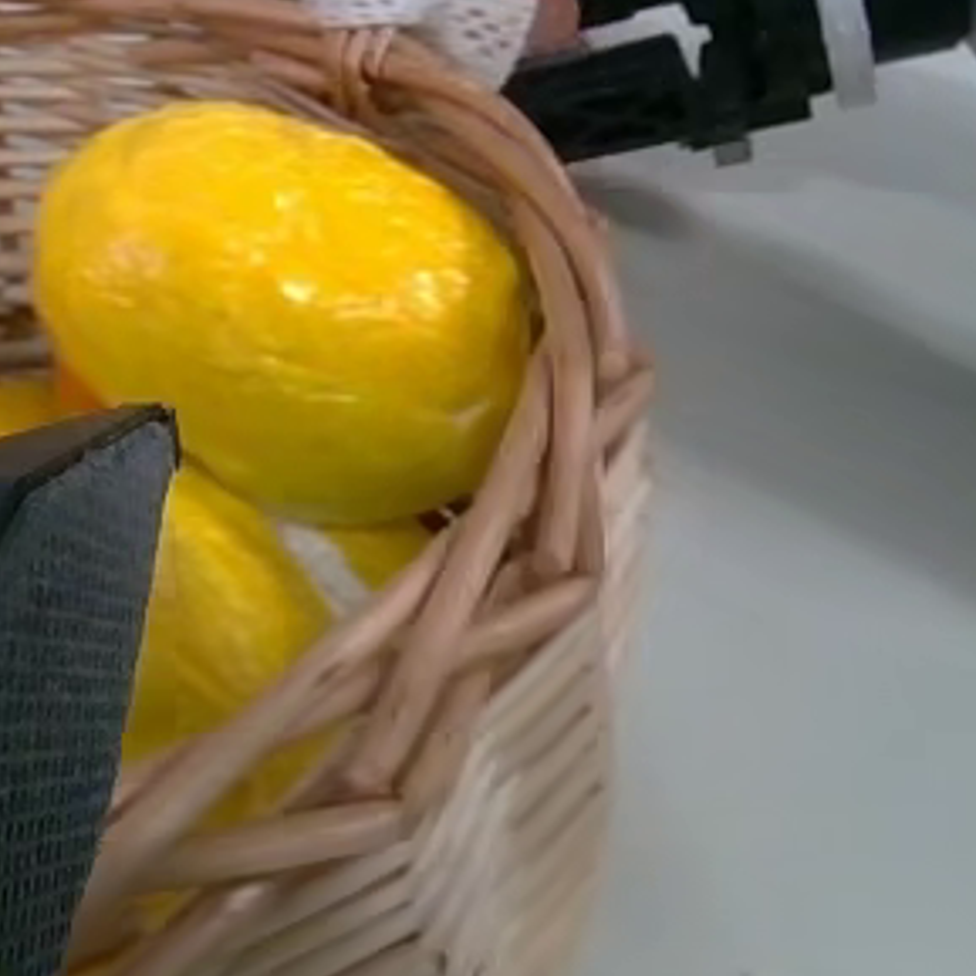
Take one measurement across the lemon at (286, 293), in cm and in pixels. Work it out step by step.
True size ~ 5.2 cm
Edge pixels: (192, 454), (374, 145)
Apparent size = sqrt((374 - 192)**2 + (454 - 145)**2) = 359 px
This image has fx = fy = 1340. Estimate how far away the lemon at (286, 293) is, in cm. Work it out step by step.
Depth = focal length * true size / apparent size = 1340 * 5.2 / 359 = 19.4 cm
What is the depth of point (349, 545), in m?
0.194
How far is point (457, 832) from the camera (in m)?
0.138
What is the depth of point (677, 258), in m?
0.352
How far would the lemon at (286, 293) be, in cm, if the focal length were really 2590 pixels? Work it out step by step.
Depth = focal length * true size / apparent size = 2590 * 5.2 / 359 = 37.5 cm
